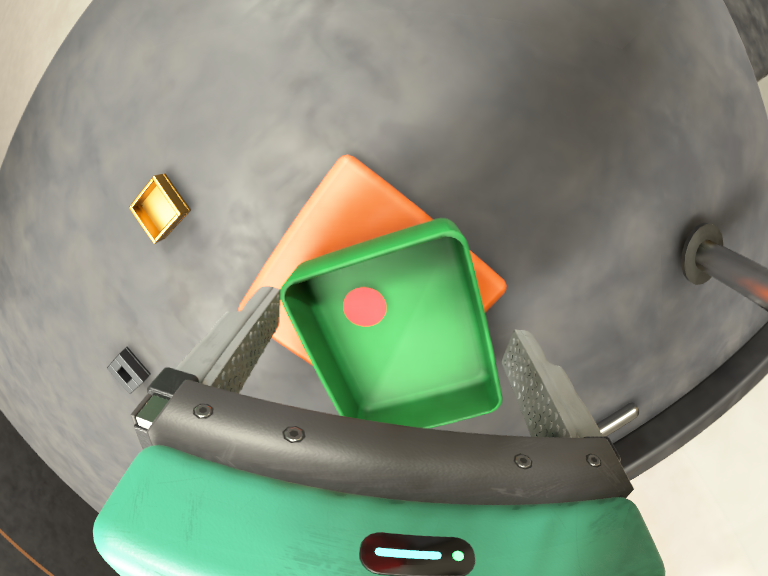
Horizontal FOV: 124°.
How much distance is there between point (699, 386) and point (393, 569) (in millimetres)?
382

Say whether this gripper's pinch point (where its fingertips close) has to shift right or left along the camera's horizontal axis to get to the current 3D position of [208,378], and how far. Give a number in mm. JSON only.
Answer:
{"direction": "left", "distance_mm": 58}

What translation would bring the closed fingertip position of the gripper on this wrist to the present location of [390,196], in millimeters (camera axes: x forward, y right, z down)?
(28, -2, -70)

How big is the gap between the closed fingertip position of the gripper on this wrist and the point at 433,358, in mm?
74

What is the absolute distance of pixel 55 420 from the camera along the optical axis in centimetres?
32.7

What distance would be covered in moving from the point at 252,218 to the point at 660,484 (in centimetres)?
194.0

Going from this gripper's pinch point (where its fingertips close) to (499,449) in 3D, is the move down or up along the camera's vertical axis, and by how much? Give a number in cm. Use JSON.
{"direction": "down", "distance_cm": 1.8}

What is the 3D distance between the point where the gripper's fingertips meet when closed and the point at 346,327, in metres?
0.064

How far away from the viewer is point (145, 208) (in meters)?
0.207

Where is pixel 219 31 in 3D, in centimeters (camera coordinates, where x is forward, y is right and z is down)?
(16.3, -10.3, -16.0)

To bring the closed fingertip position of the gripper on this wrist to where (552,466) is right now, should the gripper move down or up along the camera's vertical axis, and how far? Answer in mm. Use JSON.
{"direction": "down", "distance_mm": 22}

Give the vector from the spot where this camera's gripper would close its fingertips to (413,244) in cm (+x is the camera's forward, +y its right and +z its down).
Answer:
(0.2, 0.8, -3.9)

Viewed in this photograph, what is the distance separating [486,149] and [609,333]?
6.63 inches

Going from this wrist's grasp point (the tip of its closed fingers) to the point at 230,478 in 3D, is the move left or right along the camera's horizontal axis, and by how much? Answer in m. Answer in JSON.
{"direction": "left", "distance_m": 0.033}

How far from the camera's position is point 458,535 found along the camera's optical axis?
50 millimetres

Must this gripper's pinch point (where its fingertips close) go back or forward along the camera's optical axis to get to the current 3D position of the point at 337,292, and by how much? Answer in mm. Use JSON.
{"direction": "forward", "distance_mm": 47}

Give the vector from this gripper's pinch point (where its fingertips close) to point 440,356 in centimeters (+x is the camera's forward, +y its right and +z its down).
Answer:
(6.2, 3.1, 2.6)

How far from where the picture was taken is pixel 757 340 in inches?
8.63

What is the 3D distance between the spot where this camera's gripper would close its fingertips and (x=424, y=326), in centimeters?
5.8

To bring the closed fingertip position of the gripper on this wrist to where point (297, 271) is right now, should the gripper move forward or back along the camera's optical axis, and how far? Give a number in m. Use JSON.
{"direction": "forward", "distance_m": 0.023}
